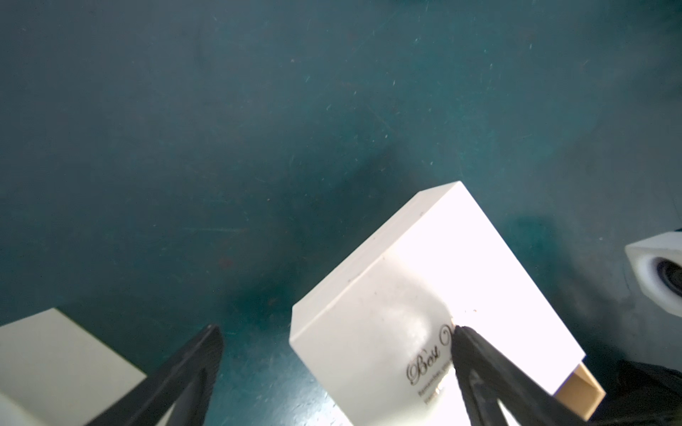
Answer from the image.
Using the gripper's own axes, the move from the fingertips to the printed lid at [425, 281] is 3.3 centimeters right, 2.4 centimeters up and 0.7 centimeters forward.
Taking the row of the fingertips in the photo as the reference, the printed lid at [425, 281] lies above it.
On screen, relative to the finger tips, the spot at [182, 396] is lower.
